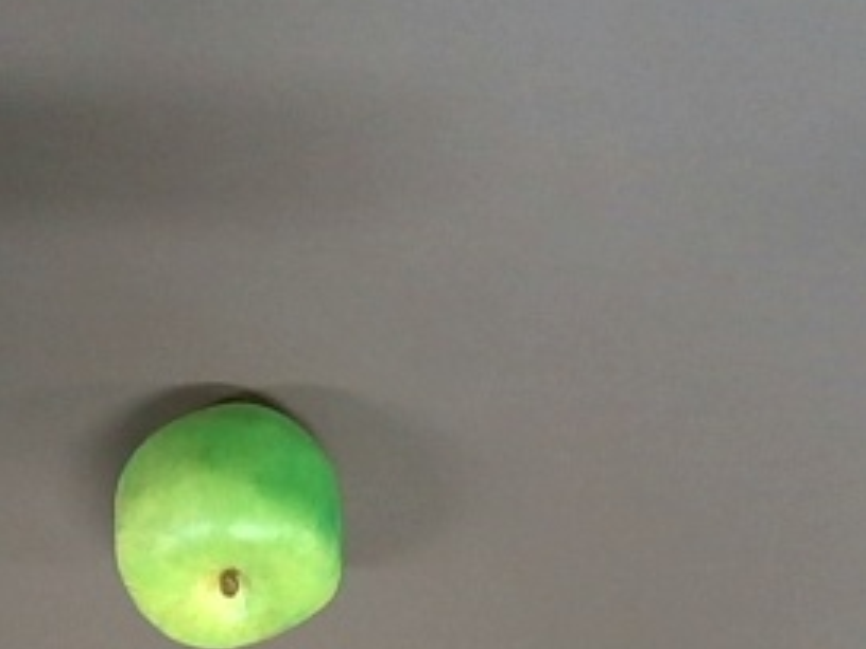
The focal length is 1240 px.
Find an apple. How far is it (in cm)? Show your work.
Location: (224, 497)
Edge pixels: (227, 402), (227, 647)
Size in pixels = 647 - 402 = 245 px
Actual size ≈ 8.3 cm
Depth = focal length × actual size / size in pixels = 1240 × 8.3 / 245 = 42.0 cm
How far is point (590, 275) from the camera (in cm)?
41.4
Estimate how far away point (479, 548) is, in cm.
47.8
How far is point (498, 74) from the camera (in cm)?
37.7
